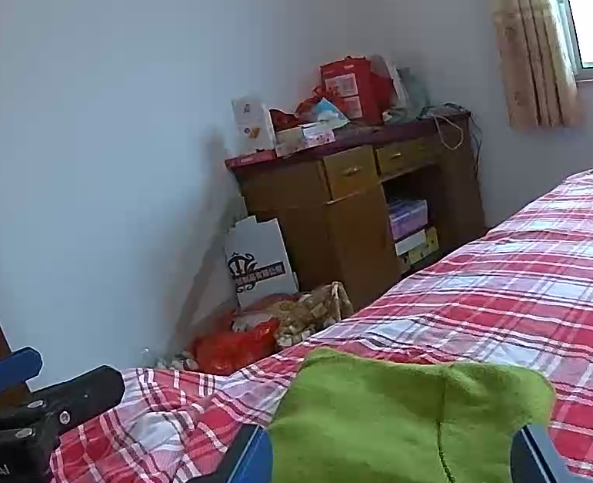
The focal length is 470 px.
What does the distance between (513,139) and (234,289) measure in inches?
58.84

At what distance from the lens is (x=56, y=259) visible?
154.5cm

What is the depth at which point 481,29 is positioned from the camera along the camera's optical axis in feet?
6.761

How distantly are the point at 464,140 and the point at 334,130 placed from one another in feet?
2.575

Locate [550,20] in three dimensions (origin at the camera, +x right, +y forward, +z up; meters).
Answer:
(1.052, 1.714, 1.028)

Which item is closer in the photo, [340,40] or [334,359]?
[334,359]

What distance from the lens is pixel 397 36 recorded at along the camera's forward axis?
95.40 inches

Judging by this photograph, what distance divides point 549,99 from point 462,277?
166.4 cm

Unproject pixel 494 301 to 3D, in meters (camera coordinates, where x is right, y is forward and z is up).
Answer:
(0.232, 0.520, -0.068)

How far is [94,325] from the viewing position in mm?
1638

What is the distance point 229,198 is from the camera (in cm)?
202.1

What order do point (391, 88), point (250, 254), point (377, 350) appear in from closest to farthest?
point (377, 350)
point (250, 254)
point (391, 88)

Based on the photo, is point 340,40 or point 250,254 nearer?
point 250,254

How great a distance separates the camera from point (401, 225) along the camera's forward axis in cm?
199.5

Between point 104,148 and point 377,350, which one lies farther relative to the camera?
point 104,148

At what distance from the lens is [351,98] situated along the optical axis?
217.6 centimetres

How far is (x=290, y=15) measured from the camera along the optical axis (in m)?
2.172

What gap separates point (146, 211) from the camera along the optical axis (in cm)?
178.2

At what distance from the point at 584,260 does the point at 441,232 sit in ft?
5.522

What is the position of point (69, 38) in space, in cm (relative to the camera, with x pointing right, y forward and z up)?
(-88.2, 152.3, 77.7)

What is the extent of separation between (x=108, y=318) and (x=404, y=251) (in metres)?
1.264

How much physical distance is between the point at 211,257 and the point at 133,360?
53.2 centimetres

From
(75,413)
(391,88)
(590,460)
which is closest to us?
(75,413)
